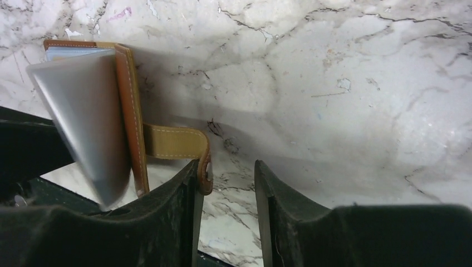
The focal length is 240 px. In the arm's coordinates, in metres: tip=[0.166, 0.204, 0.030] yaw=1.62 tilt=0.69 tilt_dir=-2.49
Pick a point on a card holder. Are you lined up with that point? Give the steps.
Card holder: at (158, 141)
Going straight down, the gripper lands at: (241, 154)
Error right in the picture ≈ -0.036 m
Error up in the picture ≈ 0.017 m
Picture right, in the arm's axes = (cos(yaw), sin(yaw)) = (cos(1.62), sin(1.62)) = (-0.049, 0.999)
Picture up, in the arm's axes = (-sin(yaw), cos(yaw)) = (-0.999, -0.049)
Move = error right * picture right + error up * picture up = -0.036 * (-0.049, 0.999) + 0.017 * (-0.999, -0.049) = (-0.015, -0.037) m
New position = tip + move = (0.166, 0.204) + (-0.015, -0.037) = (0.151, 0.167) m
Distance to move = sqrt((-0.015)^2 + (-0.037)^2) = 0.040 m
Lined up (within 0.02 m)? 0.040 >= 0.02, so no
